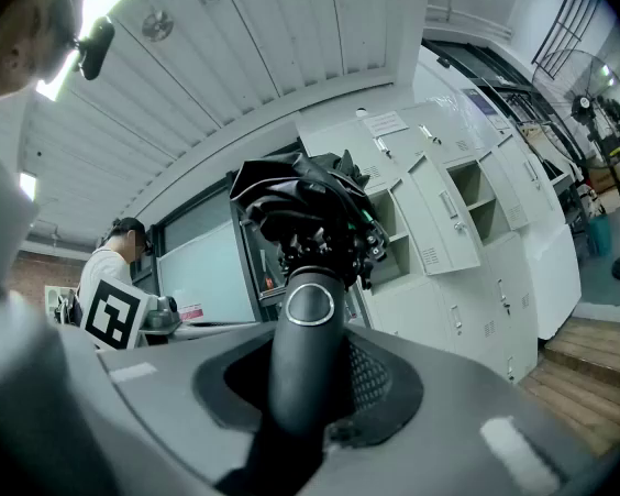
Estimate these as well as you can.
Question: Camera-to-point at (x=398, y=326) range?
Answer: 0.61 m.

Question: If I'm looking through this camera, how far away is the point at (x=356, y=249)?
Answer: 0.11 m.

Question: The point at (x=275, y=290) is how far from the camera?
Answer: 1.49 m.

